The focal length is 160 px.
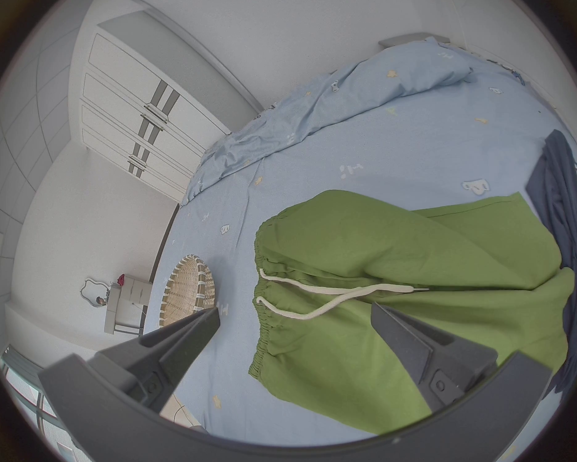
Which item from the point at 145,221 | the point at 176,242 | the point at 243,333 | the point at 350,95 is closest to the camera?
the point at 243,333

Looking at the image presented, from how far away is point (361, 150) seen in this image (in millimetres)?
310

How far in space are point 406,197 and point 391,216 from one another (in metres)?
0.102

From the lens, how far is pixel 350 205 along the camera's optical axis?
0.198 meters

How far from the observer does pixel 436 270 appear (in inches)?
4.76

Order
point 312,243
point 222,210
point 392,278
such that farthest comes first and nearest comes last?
point 222,210
point 312,243
point 392,278

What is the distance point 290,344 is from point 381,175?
325 millimetres

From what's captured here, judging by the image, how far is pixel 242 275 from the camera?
35.9 cm

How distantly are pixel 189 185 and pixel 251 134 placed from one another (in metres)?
0.716

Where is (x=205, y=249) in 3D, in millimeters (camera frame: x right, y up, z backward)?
(-295, -65, -528)

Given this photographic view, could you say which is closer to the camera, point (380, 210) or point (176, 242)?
point (380, 210)

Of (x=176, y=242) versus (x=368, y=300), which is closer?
(x=368, y=300)

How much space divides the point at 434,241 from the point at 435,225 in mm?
19

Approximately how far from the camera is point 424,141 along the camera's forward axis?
8.89 inches

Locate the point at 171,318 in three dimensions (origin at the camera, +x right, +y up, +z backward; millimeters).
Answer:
(-384, -285, -411)

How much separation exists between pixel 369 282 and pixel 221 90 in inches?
62.16

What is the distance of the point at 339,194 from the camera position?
228 mm

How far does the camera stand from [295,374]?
0.598 ft

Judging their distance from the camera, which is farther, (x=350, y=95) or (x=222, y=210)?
(x=222, y=210)

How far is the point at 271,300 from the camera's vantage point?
230mm

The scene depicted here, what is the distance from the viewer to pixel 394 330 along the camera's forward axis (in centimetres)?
6.0

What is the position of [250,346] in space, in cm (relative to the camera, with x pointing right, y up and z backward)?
(-7.5, -22.5, -26.7)

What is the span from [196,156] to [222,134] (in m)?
0.387
